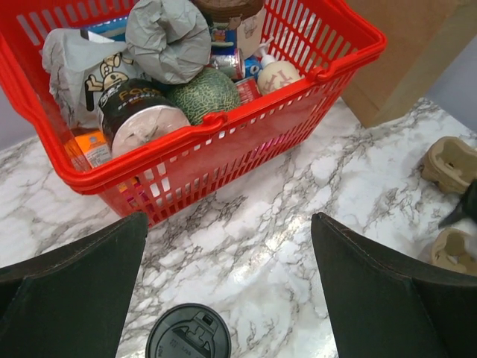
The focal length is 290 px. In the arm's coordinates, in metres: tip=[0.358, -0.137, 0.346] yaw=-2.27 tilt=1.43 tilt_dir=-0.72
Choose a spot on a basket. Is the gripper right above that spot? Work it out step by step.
Basket: at (318, 35)
Spot straight below the gripper: (209, 313)
Gap right in the image ≈ 0.154 m
Gap up in the image ≈ 0.401 m
Image right, in the arm's axes = (cos(yaw), sin(yaw)) = (cos(-2.27), sin(-2.27)) = (-0.644, -0.765)
Image up, in the arm's axes = (-sin(yaw), cos(yaw)) = (0.765, -0.644)
Move = gap right × image right + gap up × image up = 0.154 × (-0.644, -0.765) + 0.401 × (0.765, -0.644) = (0.208, -0.376) m
New position = tip + move = (0.358, -0.137) + (0.208, -0.376) = (0.566, -0.513) m
Length of the move = √(0.208² + (-0.376)²) = 0.430 m
Lined up (within 0.02 m)? 0.430 ≥ 0.02, so no
